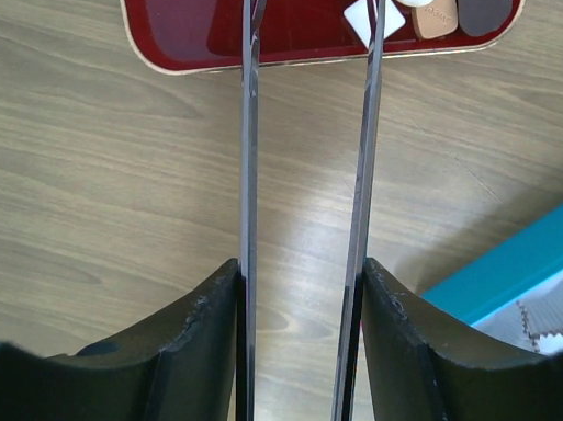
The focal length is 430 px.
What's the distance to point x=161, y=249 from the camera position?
Approx. 0.333 metres
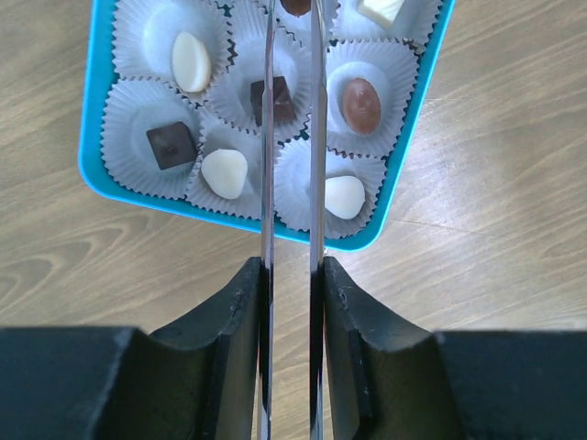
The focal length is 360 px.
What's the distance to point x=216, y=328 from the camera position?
Approx. 0.078 metres
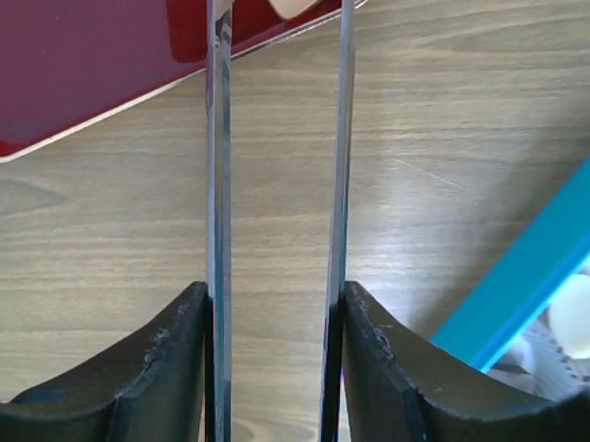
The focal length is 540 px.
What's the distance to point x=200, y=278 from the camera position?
Approx. 0.298 metres
